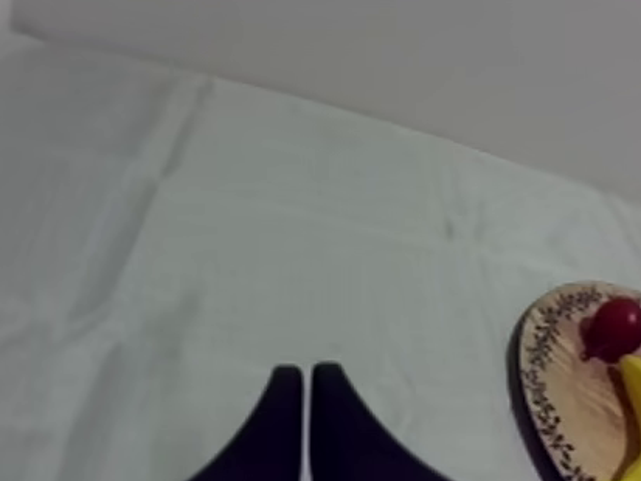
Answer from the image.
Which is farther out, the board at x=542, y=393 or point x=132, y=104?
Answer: point x=132, y=104
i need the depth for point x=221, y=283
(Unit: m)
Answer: 0.410 m
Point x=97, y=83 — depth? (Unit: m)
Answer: 0.579 m
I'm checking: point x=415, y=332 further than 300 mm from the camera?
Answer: yes
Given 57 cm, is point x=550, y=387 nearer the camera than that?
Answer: yes
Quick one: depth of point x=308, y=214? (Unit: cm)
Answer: 50.4 cm
